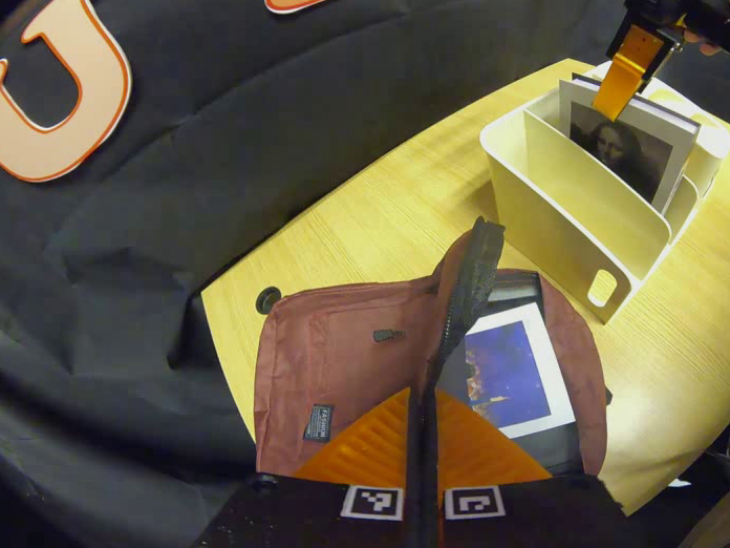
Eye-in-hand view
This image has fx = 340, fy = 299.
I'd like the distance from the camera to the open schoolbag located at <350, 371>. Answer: around 0.342 m
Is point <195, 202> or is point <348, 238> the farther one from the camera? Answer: point <348, 238>
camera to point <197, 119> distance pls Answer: around 0.350 m
